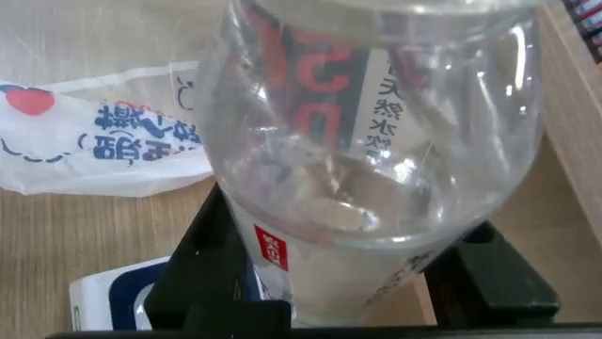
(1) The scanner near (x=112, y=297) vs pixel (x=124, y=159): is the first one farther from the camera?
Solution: no
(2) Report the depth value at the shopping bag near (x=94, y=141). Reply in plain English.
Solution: The distance between the lens and the shopping bag near (x=94, y=141) is 24.1 cm.
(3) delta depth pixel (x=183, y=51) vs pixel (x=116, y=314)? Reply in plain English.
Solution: Pixel (x=183, y=51) is more remote from the camera than pixel (x=116, y=314) by 16.0 cm.
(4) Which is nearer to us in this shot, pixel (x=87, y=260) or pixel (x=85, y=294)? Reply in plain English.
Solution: Pixel (x=87, y=260) and pixel (x=85, y=294) differ in depth, and the closer of them is pixel (x=85, y=294).
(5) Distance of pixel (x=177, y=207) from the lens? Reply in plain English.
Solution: Measured from the camera, pixel (x=177, y=207) is 27.3 cm away.
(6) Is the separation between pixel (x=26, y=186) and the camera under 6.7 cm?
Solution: no
